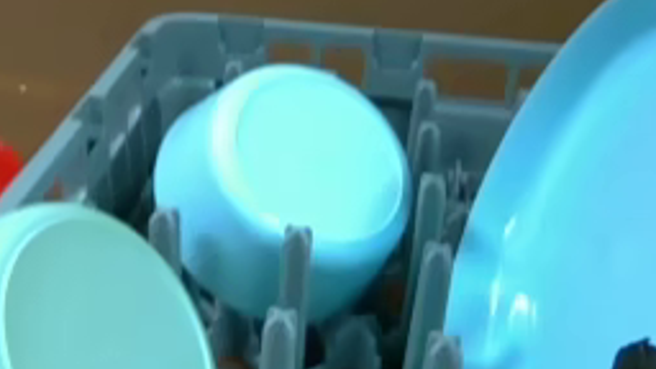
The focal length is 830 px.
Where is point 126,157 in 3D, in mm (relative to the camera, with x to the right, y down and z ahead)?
(-111, -15, 450)

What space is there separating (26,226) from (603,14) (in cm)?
23.6

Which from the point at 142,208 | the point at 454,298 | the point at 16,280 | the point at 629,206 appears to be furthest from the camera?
the point at 142,208

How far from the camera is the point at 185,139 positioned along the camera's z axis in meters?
0.362

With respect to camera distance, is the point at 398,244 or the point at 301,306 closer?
the point at 301,306

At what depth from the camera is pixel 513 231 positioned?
384 millimetres

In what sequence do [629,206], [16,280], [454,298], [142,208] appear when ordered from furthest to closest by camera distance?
[142,208] → [454,298] → [629,206] → [16,280]

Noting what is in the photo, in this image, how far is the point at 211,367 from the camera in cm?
28.4

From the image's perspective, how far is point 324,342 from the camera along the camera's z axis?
0.386 metres

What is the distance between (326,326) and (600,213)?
4.91 inches

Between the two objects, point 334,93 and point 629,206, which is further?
point 334,93

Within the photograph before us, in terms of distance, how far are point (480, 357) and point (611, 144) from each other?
0.101m

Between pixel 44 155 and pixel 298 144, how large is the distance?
0.358 ft

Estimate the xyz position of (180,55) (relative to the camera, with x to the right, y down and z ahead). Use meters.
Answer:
(-0.093, -0.081, 0.509)

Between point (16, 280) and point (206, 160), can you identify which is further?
point (206, 160)

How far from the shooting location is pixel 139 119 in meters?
0.467

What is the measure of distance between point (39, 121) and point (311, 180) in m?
0.305

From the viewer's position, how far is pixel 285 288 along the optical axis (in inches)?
13.44

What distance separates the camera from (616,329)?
316 millimetres

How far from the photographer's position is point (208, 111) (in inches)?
14.25

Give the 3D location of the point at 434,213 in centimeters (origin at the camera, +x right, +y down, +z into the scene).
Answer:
(4.5, 1.2, 38.1)

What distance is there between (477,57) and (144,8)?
0.255 meters

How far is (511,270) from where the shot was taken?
380mm
